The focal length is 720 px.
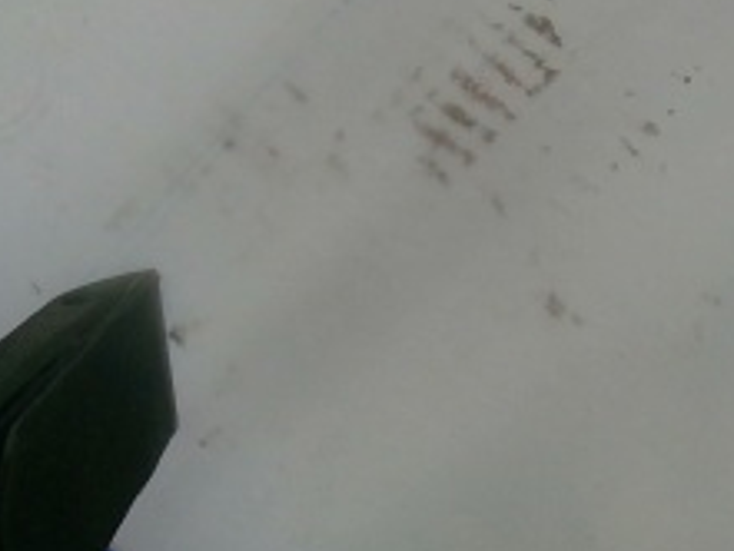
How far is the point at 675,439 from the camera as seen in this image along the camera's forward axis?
26.6 cm

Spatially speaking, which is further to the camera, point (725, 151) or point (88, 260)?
point (88, 260)

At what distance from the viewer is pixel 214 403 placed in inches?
11.10

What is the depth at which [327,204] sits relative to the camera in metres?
0.275

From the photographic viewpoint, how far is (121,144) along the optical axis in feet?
0.924

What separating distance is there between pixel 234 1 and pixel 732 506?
26.9 centimetres

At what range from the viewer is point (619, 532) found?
0.883ft

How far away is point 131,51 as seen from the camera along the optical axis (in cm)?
28.0

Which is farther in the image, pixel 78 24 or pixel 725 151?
pixel 78 24

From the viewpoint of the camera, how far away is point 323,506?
0.279 m

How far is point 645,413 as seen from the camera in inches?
10.48

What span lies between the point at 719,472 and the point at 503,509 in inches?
3.28

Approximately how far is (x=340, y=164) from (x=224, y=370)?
9.0 cm

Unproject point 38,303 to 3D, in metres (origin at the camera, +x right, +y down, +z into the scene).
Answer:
(-0.126, 0.011, 0.287)

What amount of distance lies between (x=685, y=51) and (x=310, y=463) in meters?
0.210

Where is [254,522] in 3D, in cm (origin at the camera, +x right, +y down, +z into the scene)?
(-4.3, 9.6, 28.2)

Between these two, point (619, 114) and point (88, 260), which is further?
point (88, 260)

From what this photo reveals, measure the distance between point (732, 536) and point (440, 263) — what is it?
0.153 meters

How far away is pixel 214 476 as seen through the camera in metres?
0.283

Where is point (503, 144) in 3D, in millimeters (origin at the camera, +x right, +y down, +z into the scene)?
(51, -49, 267)

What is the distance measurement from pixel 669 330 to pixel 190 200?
18.8 cm
